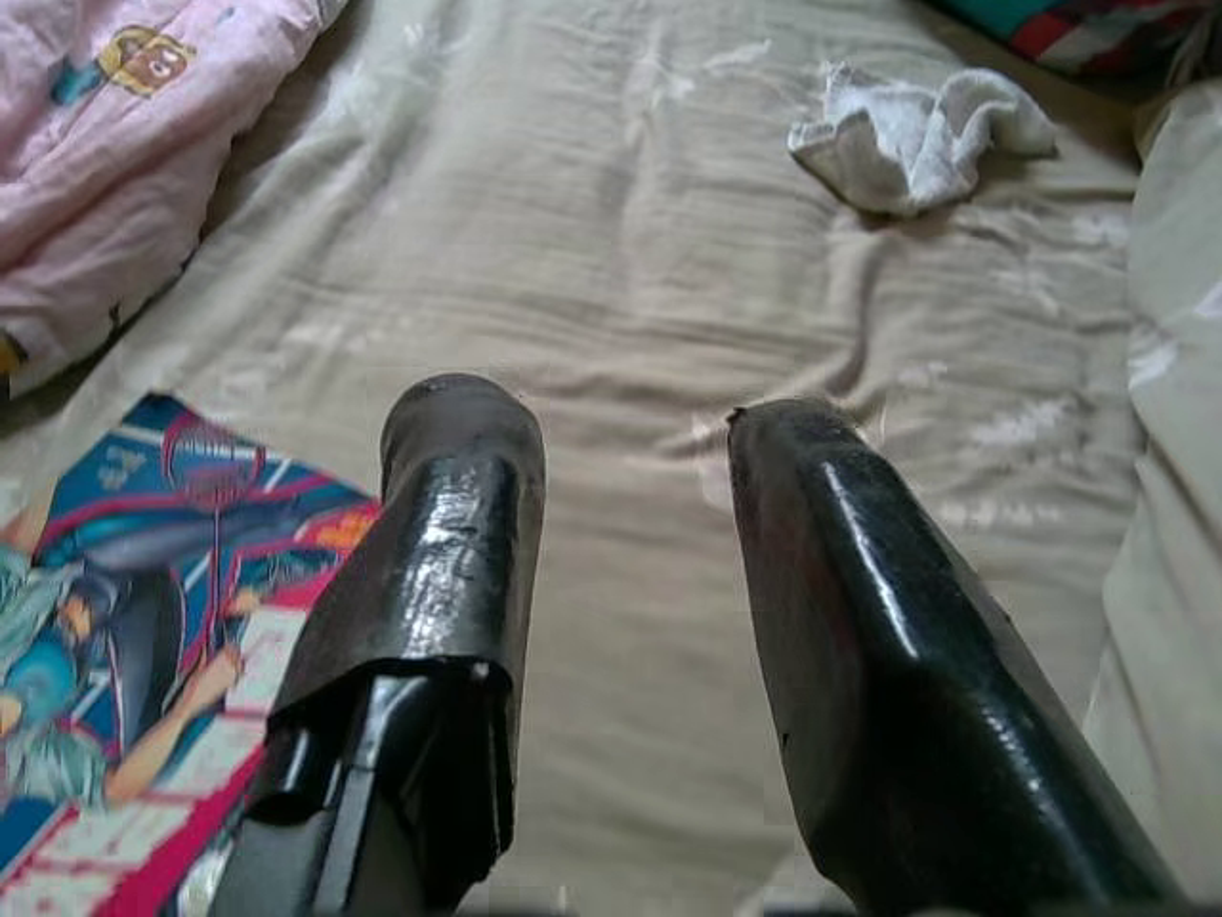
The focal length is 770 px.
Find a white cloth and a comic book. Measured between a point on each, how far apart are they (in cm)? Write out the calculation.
White cloth: at (898, 148), depth ≈ 55.1 cm
Comic book: at (163, 577), depth ≈ 31.6 cm
Offset across the image ≈ 47.7 cm
Depth offset = 55.1 − 31.6 = 23.5 cm
Total distance = √(offset across the image² + depth offset²) = √(47.7² + 23.5²) = 53.2 cm
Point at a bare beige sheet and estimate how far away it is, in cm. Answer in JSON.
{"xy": [545, 195], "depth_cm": 51.3}
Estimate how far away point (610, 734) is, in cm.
30.9
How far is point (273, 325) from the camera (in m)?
0.42
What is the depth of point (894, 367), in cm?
45.8
